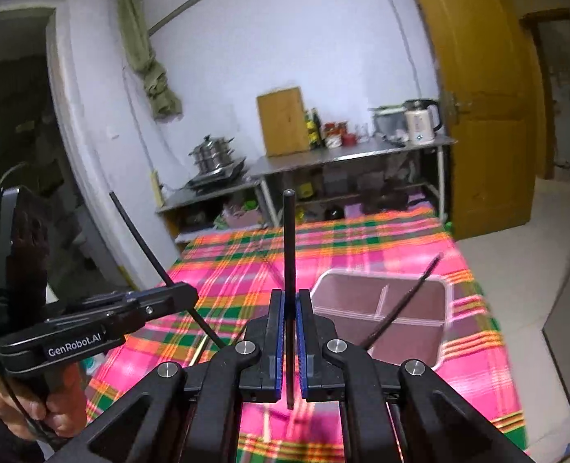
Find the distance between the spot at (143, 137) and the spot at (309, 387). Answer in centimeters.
173.0
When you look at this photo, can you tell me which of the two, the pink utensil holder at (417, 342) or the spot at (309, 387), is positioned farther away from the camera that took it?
pink utensil holder at (417, 342)
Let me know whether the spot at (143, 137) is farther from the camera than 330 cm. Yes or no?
No.
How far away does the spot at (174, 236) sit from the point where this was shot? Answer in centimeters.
161.0
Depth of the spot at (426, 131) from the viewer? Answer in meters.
1.066
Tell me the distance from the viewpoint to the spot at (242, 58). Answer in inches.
55.1
